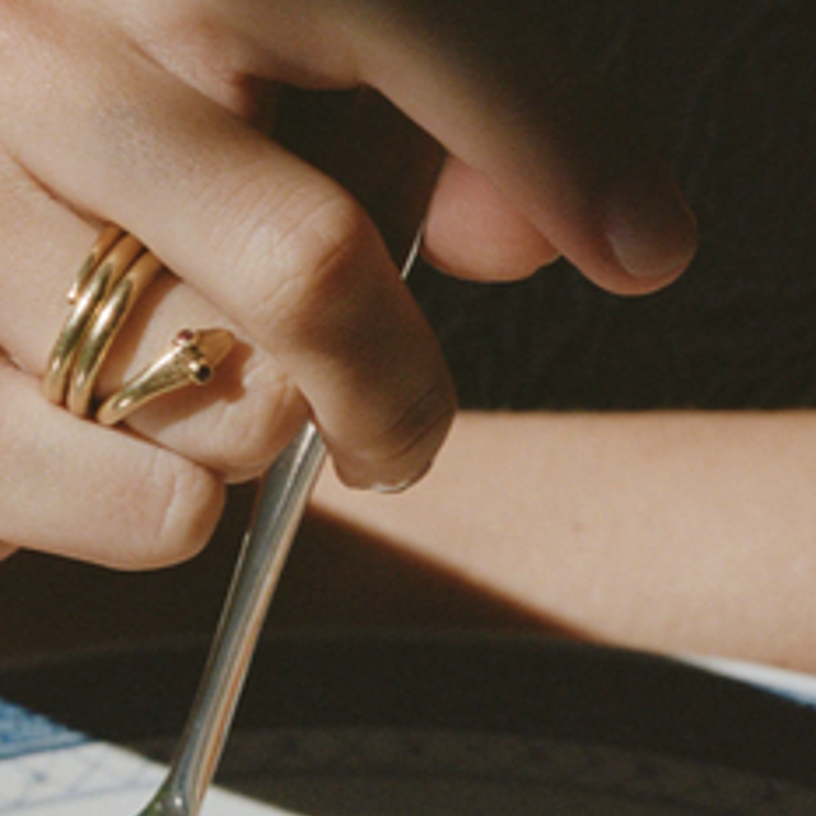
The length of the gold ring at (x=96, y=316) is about 2 cm.
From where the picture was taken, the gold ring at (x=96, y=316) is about 38 cm away.
